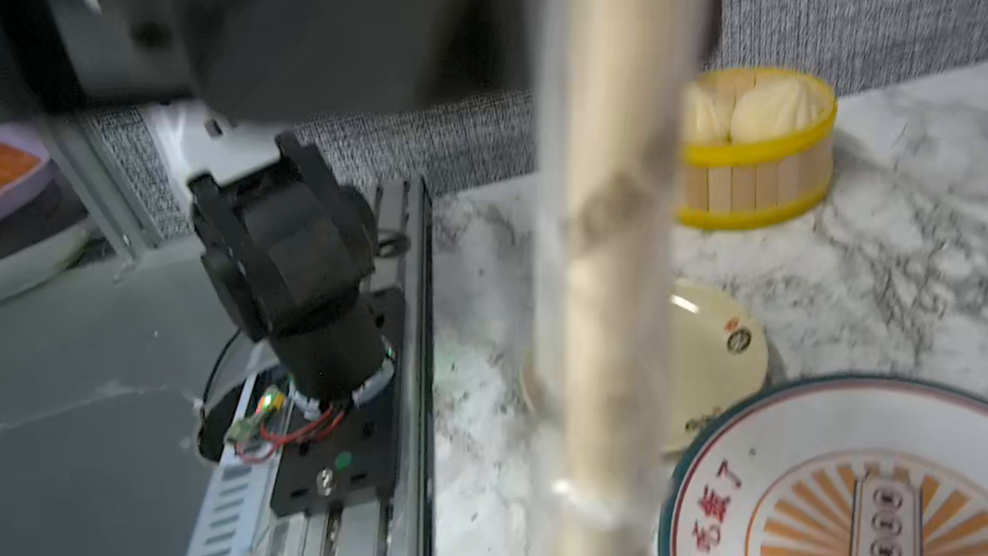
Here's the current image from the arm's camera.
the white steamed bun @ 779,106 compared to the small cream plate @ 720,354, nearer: The small cream plate.
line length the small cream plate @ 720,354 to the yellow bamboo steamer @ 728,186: 15.9 centimeters.
